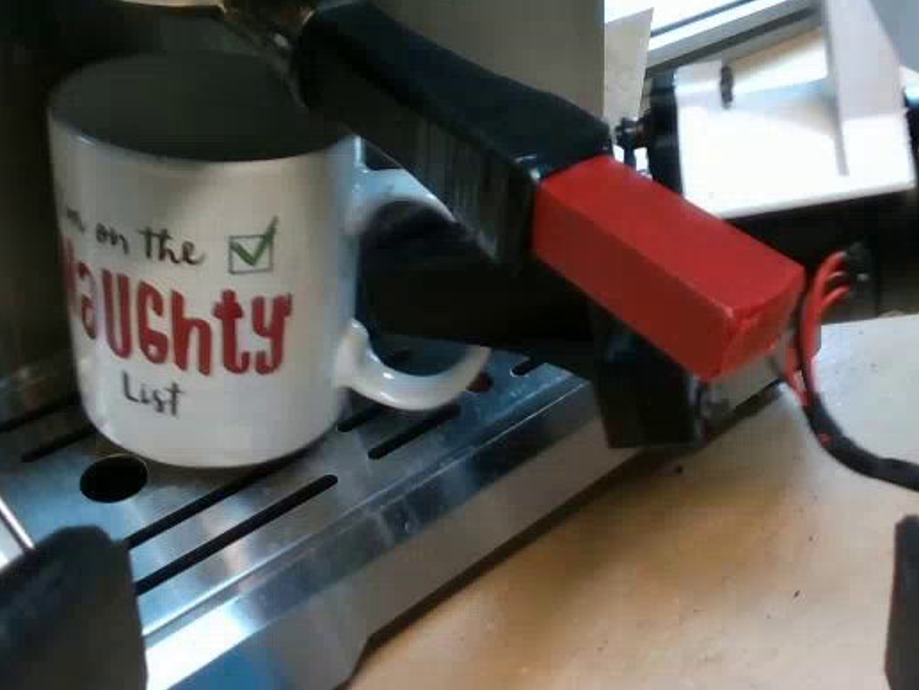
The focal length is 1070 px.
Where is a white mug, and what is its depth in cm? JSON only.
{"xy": [214, 208], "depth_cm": 25.5}
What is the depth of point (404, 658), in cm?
34.0
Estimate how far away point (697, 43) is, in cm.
64.8
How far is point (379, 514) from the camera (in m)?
0.315
